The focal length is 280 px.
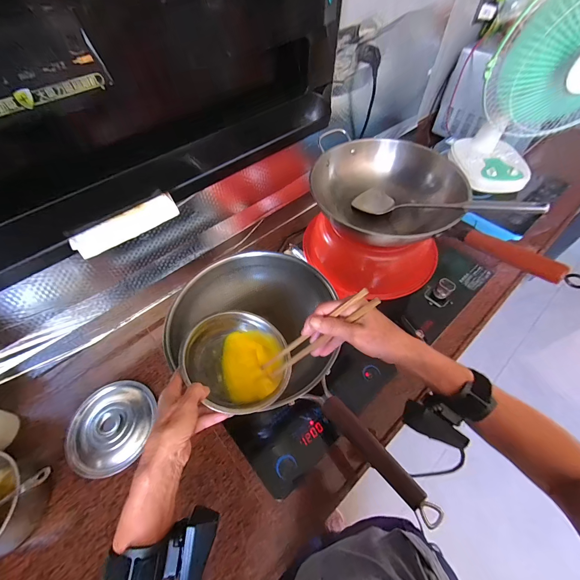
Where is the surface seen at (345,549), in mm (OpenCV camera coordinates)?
(77, 360, 384)

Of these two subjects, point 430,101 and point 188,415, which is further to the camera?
point 430,101

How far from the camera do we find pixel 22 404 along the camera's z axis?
56.0 cm

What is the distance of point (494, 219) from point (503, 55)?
0.354 meters

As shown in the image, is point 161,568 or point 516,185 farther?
point 516,185

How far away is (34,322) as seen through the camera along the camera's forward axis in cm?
54.0

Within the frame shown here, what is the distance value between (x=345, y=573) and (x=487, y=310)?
0.614 meters

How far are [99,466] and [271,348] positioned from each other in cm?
40.3

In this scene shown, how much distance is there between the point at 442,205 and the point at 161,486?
0.664m

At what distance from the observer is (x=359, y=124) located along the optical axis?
83.9 centimetres

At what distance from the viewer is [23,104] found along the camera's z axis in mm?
311

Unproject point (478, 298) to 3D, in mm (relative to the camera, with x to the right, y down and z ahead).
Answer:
(464, 21, 682)

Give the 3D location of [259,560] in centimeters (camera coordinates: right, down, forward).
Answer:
(-4.8, 42.5, 43.5)

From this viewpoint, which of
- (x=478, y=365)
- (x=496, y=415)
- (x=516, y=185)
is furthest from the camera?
(x=478, y=365)

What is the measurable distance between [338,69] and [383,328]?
0.657m

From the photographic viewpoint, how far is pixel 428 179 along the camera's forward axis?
64.9 centimetres

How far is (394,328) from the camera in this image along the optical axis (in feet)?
1.027

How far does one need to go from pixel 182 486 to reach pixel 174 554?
251mm

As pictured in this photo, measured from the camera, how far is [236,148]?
828 mm

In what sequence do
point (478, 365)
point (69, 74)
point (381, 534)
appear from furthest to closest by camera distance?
point (478, 365) > point (381, 534) > point (69, 74)

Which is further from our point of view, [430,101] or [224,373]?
[430,101]

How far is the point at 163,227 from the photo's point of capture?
60.6 cm

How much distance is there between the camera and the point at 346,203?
702 millimetres
